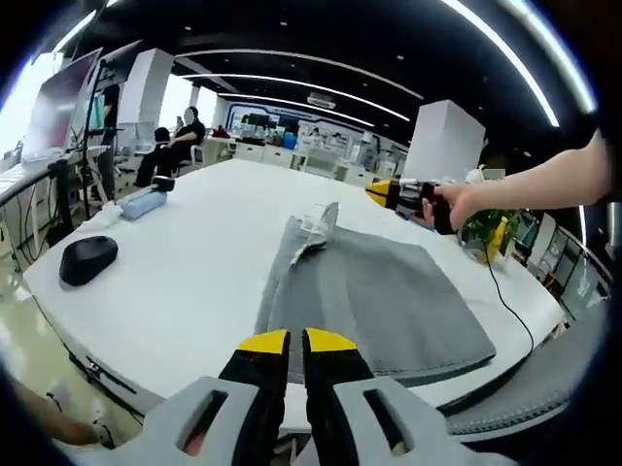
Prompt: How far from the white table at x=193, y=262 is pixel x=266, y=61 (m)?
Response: 4.982 meters

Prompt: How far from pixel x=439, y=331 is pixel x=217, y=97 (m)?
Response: 7.101 meters

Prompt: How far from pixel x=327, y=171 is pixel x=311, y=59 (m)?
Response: 2.539 meters

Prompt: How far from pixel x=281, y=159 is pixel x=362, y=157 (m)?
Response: 1.633 meters

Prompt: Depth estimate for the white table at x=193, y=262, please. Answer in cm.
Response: 24.4 centimeters

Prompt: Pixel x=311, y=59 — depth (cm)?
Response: 292.0 centimeters

